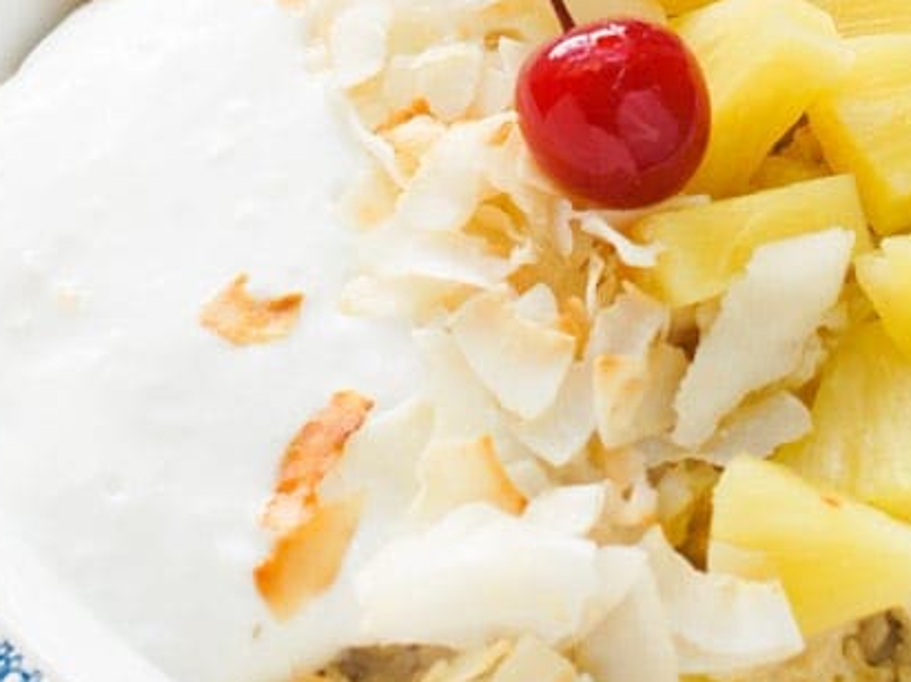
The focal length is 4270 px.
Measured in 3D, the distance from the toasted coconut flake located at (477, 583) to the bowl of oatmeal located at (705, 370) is 31 millimeters.
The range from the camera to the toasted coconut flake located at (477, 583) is 403 millimeters.
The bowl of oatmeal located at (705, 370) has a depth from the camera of 414 millimeters.
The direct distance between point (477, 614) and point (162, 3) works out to 79 millimeters.
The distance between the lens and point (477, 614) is 404 millimeters.
